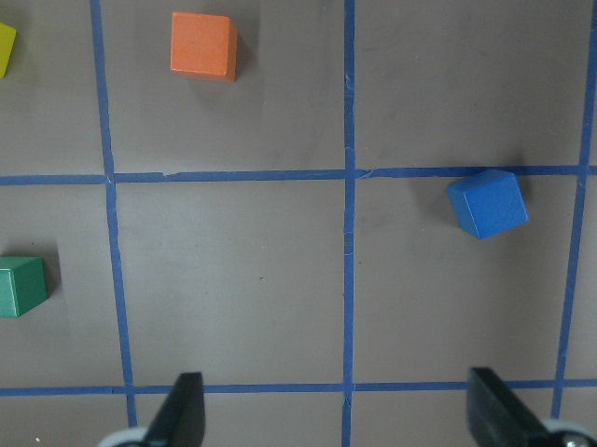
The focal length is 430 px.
Q1. Sweeping a vertical line from the image's left edge toward its right, would it reach the blue block @ [488, 204] before the green block @ [23, 292]? Answer in JSON.
A1. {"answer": "no"}

Q2. Which way, left or right, would the green block @ [23, 292] travel in the picture if someone kicked it straight at the blue block @ [488, 204]? Answer in JSON.
A2. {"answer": "right"}

